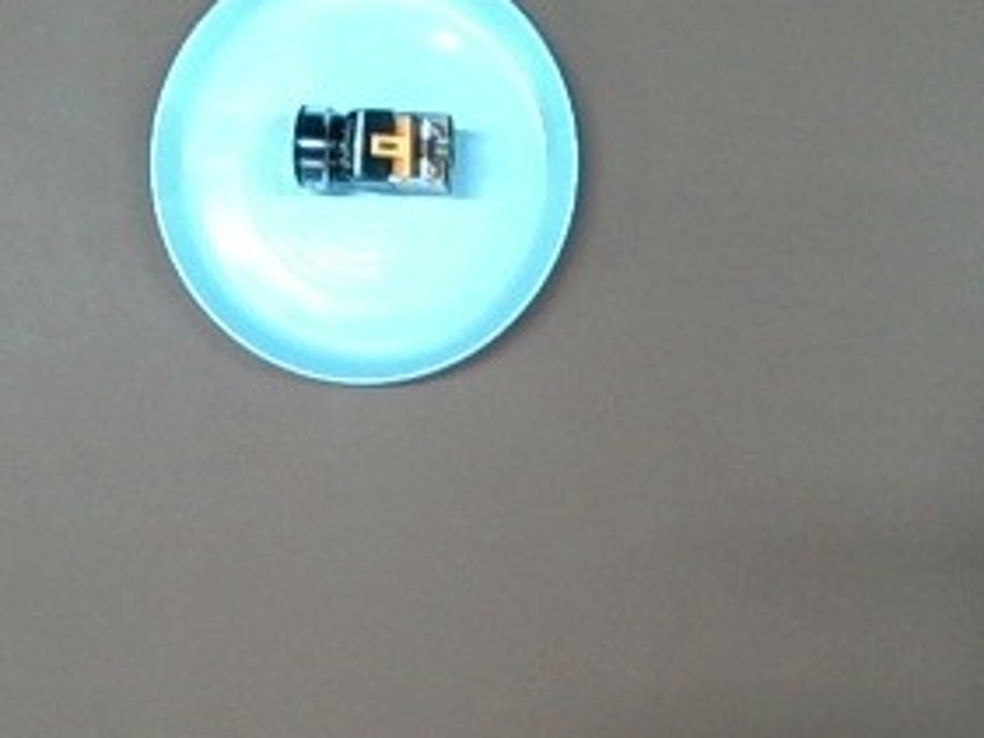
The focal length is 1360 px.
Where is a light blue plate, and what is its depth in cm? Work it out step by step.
Pixel: (351, 288)
Edge pixels: (152, 164), (576, 164)
Apparent span = 576 - 152 = 424 px
Real span ~ 18.3 cm
Depth = focal length * real span / apparent span = 1360 * 18.3 / 424 = 58.7 cm
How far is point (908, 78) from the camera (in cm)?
58.3
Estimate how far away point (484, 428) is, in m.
0.61
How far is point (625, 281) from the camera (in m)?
0.60
